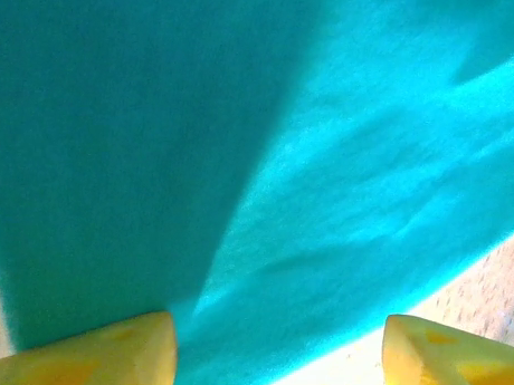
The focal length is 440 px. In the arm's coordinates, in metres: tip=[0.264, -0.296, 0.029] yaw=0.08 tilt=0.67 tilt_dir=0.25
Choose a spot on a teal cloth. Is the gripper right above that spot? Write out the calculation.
Teal cloth: at (257, 125)
Spot straight below the gripper: (242, 305)
Gap right in the picture ≈ 0.004 m
Gap up in the picture ≈ 0.044 m
Picture right, in the arm's axes = (cos(yaw), sin(yaw)) = (cos(0.08), sin(0.08)) = (0.997, 0.080)
Picture up, in the arm's axes = (-sin(yaw), cos(yaw)) = (-0.080, 0.997)
Move = gap right × picture right + gap up × picture up = 0.004 × (0.997, 0.080) + 0.044 × (-0.080, 0.997) = (0.000, 0.044) m
Goal = tip + move = (0.264, -0.296) + (0.000, 0.044) = (0.264, -0.252) m
Distance to move = √(0.000² + 0.044²) = 0.044 m
Lined up (within 0.02 m)? 0.044 ≥ 0.02, so no
